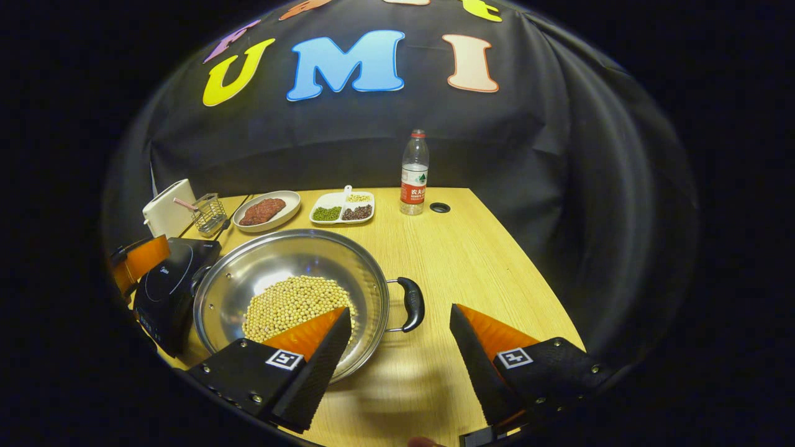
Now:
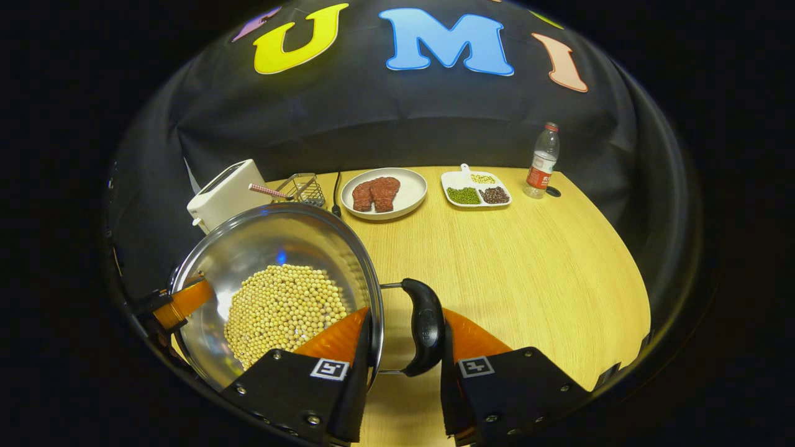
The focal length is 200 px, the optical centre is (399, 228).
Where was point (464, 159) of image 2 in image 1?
[352, 181]
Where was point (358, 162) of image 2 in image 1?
[264, 185]
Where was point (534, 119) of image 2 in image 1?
[426, 133]
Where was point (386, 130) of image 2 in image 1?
[283, 156]
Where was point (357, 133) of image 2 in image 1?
[263, 160]
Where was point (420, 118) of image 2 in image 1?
[309, 144]
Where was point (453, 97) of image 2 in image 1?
[338, 121]
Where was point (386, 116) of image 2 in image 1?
[283, 144]
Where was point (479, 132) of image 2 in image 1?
[364, 153]
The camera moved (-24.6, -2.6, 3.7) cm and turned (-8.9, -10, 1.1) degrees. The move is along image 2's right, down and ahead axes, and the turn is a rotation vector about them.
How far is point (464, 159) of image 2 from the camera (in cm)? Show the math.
Same point in image 1: (352, 181)
Lens distortion: too large to triangulate
Depth ≈ 55.8 cm
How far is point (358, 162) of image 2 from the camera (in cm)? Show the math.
Same point in image 1: (264, 185)
Lens distortion: too large to triangulate
Depth ≈ 58.4 cm
